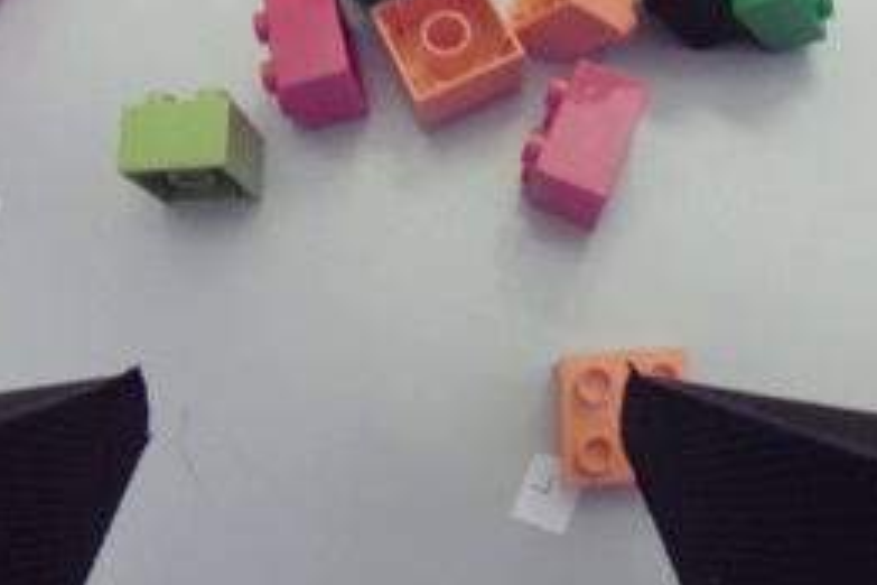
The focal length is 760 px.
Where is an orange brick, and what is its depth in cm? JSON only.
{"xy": [455, 52], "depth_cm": 19.8}
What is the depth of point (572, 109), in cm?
17.8
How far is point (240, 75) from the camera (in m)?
0.231
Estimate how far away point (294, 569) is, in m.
0.187
